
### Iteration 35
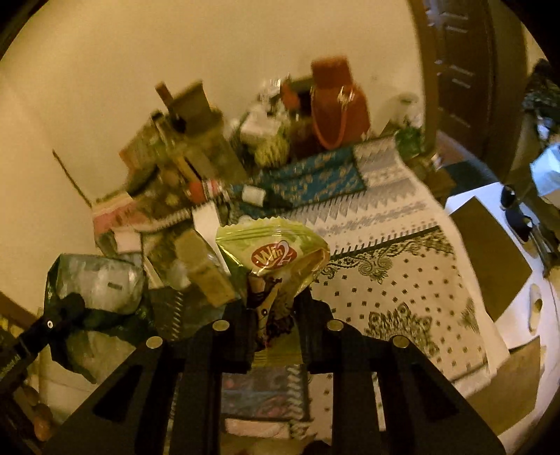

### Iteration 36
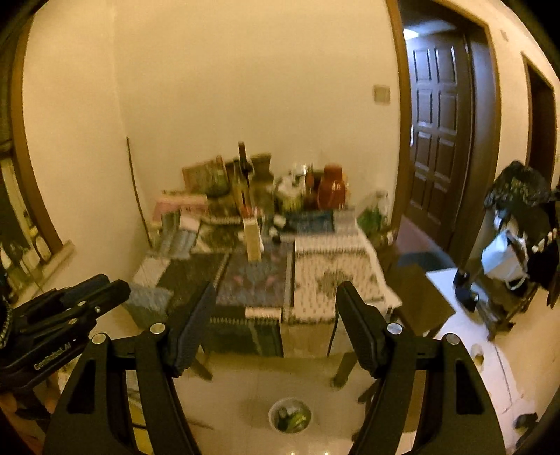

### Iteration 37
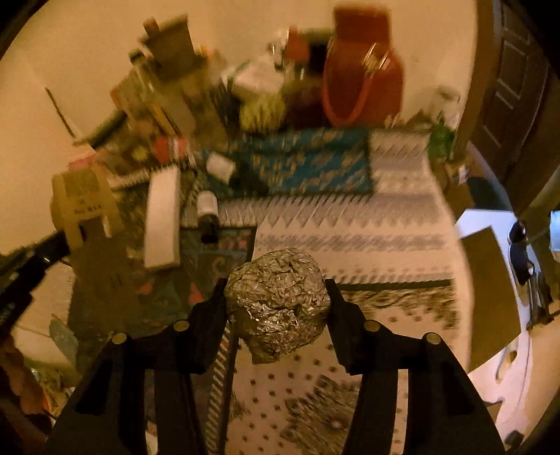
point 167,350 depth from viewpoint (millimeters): 59
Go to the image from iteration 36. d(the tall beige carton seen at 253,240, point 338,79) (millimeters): 826
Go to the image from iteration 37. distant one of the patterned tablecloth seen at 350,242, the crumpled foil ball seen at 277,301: patterned tablecloth
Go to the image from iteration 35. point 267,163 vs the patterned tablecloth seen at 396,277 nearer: patterned tablecloth seen at 396,277
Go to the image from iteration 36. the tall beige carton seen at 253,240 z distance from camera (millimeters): 634
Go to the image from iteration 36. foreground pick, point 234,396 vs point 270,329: point 270,329
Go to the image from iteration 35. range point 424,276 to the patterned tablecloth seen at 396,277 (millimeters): 40
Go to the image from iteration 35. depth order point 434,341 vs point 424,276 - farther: point 424,276
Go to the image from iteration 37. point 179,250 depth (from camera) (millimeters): 260
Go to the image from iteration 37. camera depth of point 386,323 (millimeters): 167
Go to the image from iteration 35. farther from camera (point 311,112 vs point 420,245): point 311,112
